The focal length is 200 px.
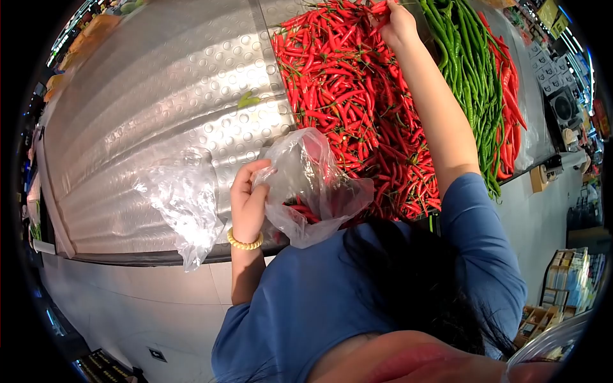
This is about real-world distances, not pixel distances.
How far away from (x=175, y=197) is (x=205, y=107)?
23.8 cm

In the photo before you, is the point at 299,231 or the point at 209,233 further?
the point at 209,233

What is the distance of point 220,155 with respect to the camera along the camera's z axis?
0.418 metres

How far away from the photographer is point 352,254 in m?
0.238

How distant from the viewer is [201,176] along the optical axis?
1.317 feet

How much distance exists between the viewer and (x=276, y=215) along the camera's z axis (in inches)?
10.81

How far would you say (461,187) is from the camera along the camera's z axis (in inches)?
8.45

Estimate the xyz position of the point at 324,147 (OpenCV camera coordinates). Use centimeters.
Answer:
(1.5, -6.6, 33.9)

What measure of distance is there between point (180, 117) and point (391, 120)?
0.491 m

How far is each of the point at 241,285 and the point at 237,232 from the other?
0.410ft

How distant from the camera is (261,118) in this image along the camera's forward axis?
16.25 inches

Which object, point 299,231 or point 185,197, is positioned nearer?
point 299,231

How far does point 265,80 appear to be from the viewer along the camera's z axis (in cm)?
38.7

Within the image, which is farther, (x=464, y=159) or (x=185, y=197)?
(x=185, y=197)

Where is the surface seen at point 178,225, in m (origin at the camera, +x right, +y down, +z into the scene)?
(-0.373, 0.109, 0.431)

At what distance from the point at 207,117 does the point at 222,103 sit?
0.046 m

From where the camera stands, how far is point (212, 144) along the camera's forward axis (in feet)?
1.354

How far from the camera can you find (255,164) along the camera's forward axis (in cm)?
28.0

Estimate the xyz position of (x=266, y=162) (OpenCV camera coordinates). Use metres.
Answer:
(-0.073, -0.034, 0.283)

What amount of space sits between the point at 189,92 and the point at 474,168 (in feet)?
1.938

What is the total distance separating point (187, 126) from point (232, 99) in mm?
128
